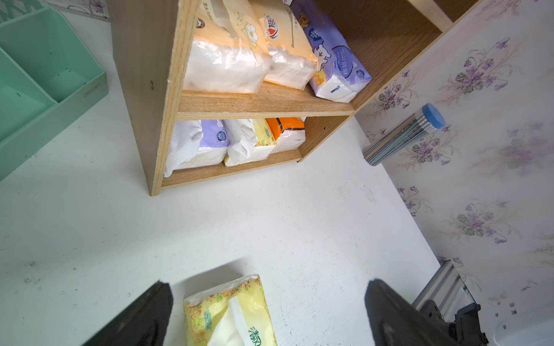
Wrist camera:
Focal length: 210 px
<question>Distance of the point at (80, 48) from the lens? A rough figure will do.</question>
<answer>11 inches</answer>
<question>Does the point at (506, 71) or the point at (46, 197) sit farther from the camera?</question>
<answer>the point at (506, 71)</answer>
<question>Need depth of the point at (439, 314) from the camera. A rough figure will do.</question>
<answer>20 inches</answer>
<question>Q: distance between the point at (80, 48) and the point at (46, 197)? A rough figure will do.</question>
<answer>8 inches</answer>
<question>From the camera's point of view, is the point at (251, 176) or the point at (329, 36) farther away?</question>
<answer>the point at (251, 176)</answer>
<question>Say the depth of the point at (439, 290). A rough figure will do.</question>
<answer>22 inches</answer>
